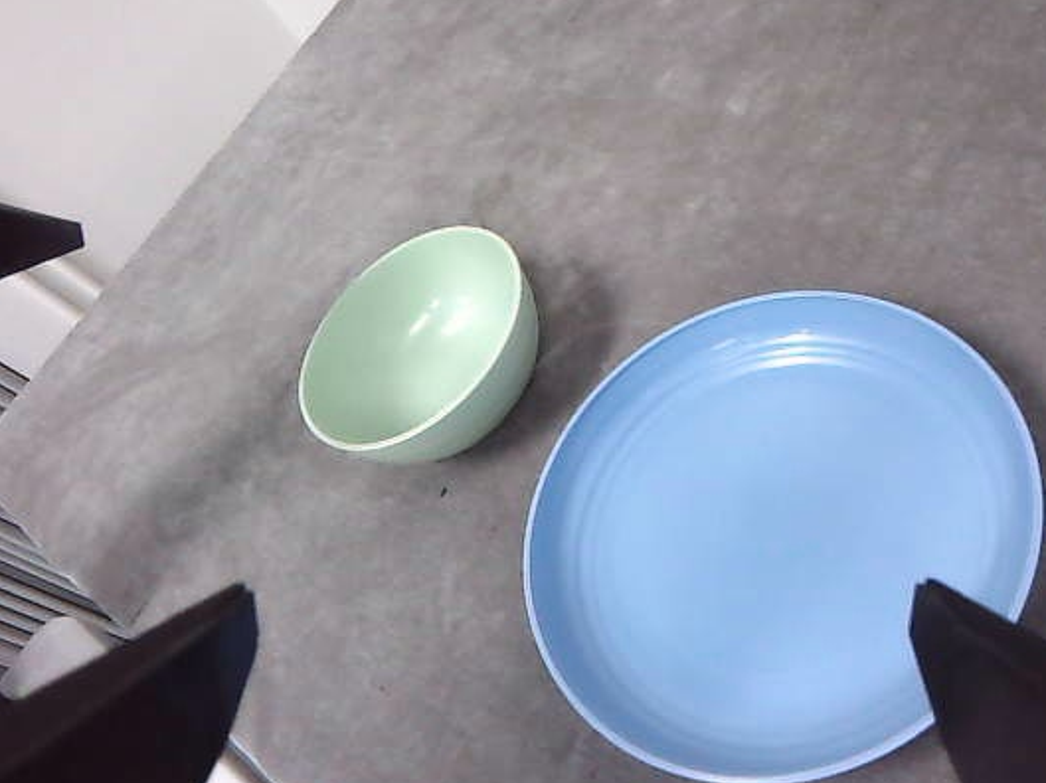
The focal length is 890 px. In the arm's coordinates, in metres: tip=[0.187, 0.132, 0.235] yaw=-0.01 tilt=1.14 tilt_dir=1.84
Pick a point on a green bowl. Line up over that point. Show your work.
Green bowl: at (420, 358)
Spot straight below the gripper: below the picture
Gap right in the picture: about -0.221 m
Gap up in the picture: about 0.293 m
Picture right, in the arm's axes = (cos(yaw), sin(yaw)) = (cos(-0.01), sin(-0.01)) = (1.000, -0.010)
Picture up, in the arm's axes = (-sin(yaw), cos(yaw)) = (0.010, 1.000)
Move = gap right * picture right + gap up * picture up = -0.221 * (1.000, -0.010) + 0.293 * (0.010, 1.000) = (-0.218, 0.295) m
Target = tip + move = (0.187, 0.132) + (-0.218, 0.295) = (-0.031, 0.427) m
Distance to move = sqrt((-0.218)^2 + 0.295^2) = 0.367 m
Already lined up (within 0.02 m)? 0.367 >= 0.02, so no
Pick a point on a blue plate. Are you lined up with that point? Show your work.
Blue plate: at (797, 457)
Spot straight below the gripper: below the picture
Gap right in the picture: about -0.015 m
Gap up in the picture: about 0.155 m
Picture right, in the arm's axes = (cos(yaw), sin(yaw)) = (cos(-0.01), sin(-0.01)) = (1.000, -0.010)
Picture up, in the arm's axes = (-sin(yaw), cos(yaw)) = (0.010, 1.000)
Move = gap right * picture right + gap up * picture up = -0.015 * (1.000, -0.010) + 0.155 * (0.010, 1.000) = (-0.013, 0.155) m
Target = tip + move = (0.187, 0.132) + (-0.013, 0.155) = (0.174, 0.287) m
Distance to move = sqrt((-0.013)^2 + 0.155^2) = 0.156 m
Lined up (within 0.02 m)? 0.156 >= 0.02, so no
